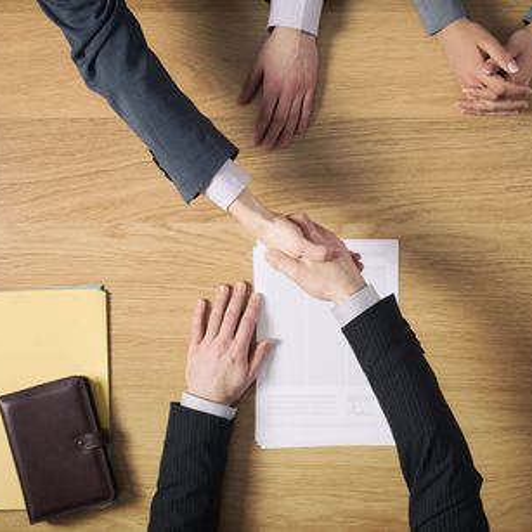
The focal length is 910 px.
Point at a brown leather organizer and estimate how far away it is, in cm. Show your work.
Position in the image: (58, 447)
Edges: (42, 385), (73, 510)
Apparent size = √((73 - 42)² + (510 - 385)²) = 129 px
Real size ≈ 17.9 cm
Distance = focal length · real size / apparent size = 910 · 17.9 / 129 = 126.3 cm
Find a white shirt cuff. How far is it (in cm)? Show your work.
Position in the image: (207, 406)
Edges: (181, 397), (234, 415)
Apparent size = √((234 - 181)² + (415 - 397)²) = 56 px
Real size ≈ 7.9 cm
Distance = focal length · real size / apparent size = 910 · 7.9 / 56 = 128.4 cm
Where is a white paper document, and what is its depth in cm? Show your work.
Position in the image: (317, 361)
Edges: (309, 446), (345, 241)
Apparent size = √((345 - 309)² + (446 - 241)²) = 208 px
Real size ≈ 29.7 cm
Distance = focal length · real size / apparent size = 910 · 29.7 / 208 = 129.9 cm
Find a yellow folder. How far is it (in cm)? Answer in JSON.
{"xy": [7, 366], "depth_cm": 129.0}
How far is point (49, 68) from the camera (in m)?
1.284
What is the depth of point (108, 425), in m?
1.302
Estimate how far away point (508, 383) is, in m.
1.313
